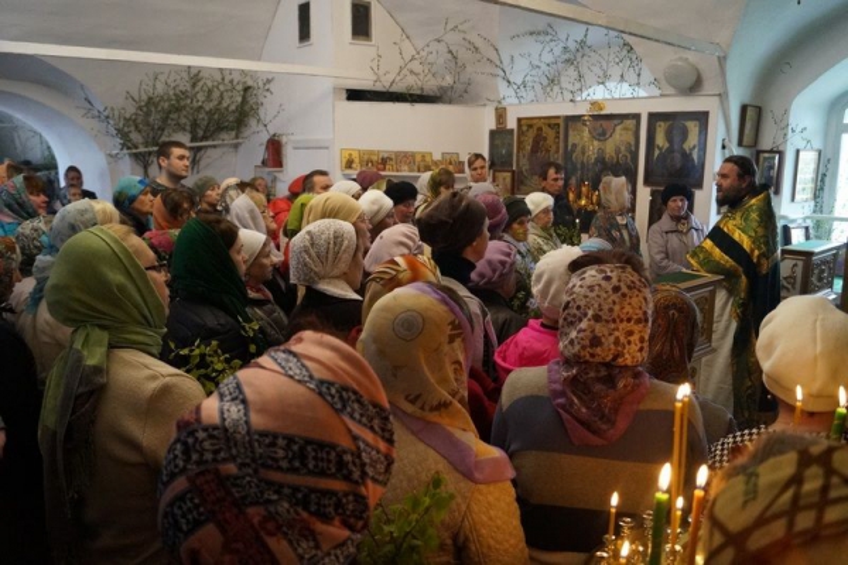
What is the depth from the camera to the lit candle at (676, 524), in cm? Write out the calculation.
Edges: (680, 495), (673, 546)
Real size across the line of sight ≈ 8.0 cm
Size in pixels = √((680 - 673)² + (546 - 495)²) = 51 px
Focal length ≈ 710 px
Depth = focal length · real size / size in pixels = 710 · 8.0 / 51 = 111.4 cm
